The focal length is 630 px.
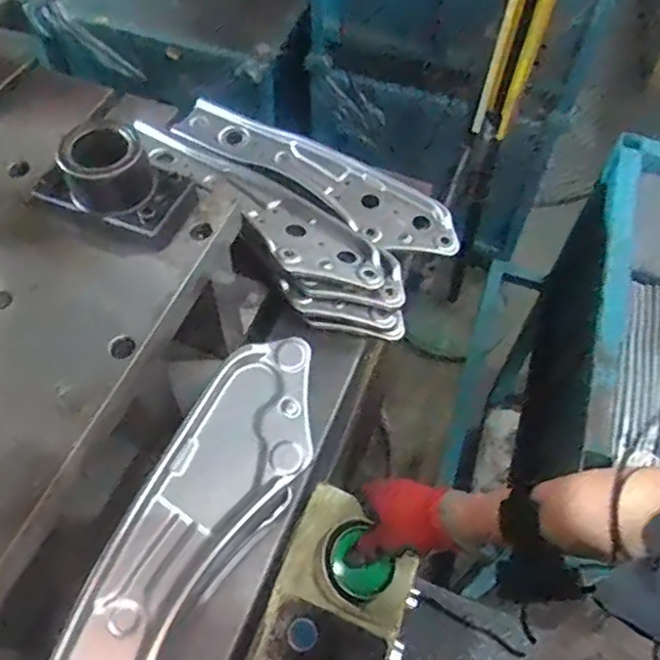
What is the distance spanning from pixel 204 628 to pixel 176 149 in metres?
0.61

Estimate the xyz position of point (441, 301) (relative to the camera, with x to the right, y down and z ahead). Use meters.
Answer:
(0.358, -0.093, 2.025)

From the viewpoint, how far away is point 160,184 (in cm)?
56.9

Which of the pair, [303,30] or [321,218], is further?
[303,30]

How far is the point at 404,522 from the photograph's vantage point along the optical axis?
24.03 inches

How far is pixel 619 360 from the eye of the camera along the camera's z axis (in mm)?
1315

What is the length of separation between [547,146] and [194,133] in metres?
0.96

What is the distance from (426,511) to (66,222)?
43.8 centimetres

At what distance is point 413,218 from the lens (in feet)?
2.79

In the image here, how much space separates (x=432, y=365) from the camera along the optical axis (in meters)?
2.03

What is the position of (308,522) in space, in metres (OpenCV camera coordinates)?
(-0.023, 0.207, 0.676)

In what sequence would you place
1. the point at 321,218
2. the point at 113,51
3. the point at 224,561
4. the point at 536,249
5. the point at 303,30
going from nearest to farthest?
the point at 224,561
the point at 321,218
the point at 536,249
the point at 303,30
the point at 113,51

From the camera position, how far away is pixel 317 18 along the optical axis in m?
1.72

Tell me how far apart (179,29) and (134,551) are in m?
1.79

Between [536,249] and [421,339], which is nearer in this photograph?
[536,249]

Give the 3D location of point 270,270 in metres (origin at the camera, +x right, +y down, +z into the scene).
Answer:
(-0.073, -0.073, 0.769)

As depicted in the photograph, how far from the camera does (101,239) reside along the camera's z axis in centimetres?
57.6

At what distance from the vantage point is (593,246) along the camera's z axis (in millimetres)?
1254

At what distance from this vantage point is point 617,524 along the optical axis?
0.49 meters

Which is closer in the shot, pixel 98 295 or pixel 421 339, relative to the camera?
pixel 98 295

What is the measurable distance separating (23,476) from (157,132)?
0.58m

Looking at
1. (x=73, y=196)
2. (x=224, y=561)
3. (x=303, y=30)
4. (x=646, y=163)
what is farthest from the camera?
(x=303, y=30)

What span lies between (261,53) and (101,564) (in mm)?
1611
